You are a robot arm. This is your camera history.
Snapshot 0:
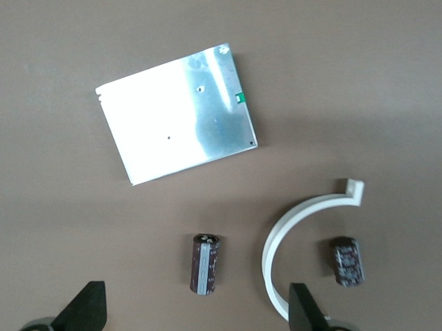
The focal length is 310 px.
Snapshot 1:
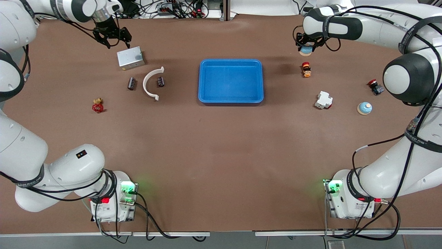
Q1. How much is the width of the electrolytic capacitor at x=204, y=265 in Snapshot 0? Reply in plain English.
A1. About 2.6 cm across.

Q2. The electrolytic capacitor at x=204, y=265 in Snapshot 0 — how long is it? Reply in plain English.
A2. I'd say 6.8 cm.

